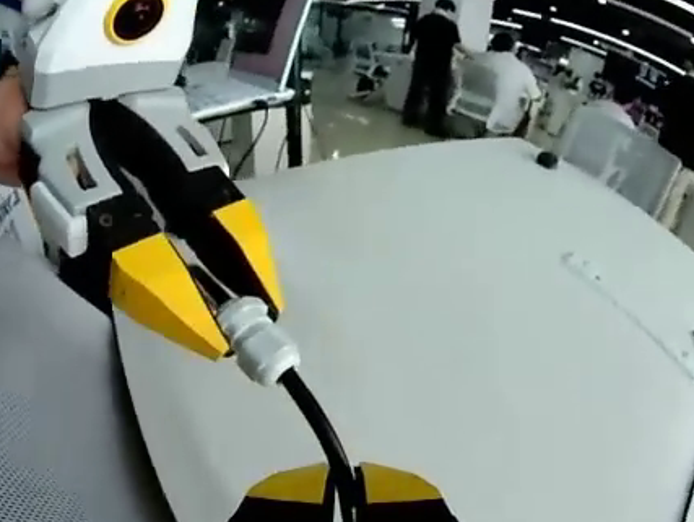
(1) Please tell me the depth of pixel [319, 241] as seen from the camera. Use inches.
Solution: 17.4 in
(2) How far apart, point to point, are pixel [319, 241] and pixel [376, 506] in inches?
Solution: 15.1 in
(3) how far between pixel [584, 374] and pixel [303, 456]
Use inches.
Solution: 11.7 in
